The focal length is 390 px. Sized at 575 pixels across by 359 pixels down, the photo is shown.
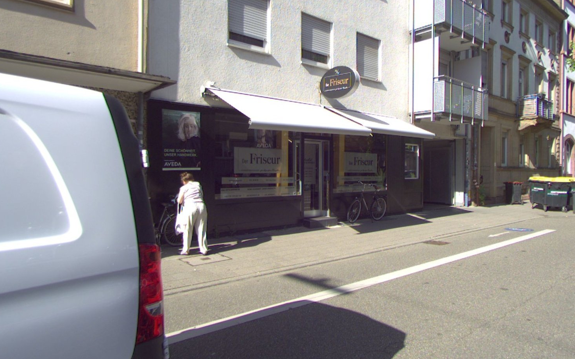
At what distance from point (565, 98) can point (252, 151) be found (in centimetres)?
2398

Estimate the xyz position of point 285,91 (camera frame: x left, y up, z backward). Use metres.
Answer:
(0.04, 2.15, -9.84)

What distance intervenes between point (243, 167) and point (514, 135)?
16.1m

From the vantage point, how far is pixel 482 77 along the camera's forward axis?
1683 centimetres

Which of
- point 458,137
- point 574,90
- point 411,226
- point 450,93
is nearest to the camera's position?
point 411,226

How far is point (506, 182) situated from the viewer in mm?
18555

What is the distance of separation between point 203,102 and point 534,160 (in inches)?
776

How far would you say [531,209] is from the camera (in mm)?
15529

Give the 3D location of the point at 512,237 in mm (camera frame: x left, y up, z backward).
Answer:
(-5366, -1324, -9253)

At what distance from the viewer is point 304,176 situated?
10.2 meters

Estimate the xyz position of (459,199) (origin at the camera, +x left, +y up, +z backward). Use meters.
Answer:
(-7.28, -0.79, -16.33)

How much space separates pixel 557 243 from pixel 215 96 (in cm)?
807

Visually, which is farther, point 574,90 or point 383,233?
point 574,90

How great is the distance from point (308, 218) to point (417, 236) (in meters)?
2.76

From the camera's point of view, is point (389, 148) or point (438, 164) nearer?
point (389, 148)

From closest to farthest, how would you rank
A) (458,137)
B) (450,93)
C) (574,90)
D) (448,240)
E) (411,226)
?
(448,240)
(411,226)
(450,93)
(458,137)
(574,90)

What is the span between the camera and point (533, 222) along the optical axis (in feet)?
40.0

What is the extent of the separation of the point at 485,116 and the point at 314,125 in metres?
9.30

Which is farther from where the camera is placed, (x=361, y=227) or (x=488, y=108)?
(x=488, y=108)

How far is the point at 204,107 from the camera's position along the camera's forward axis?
829 centimetres

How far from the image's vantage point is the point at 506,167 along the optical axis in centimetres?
1864

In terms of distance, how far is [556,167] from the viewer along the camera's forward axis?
23341 mm

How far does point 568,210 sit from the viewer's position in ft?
50.5
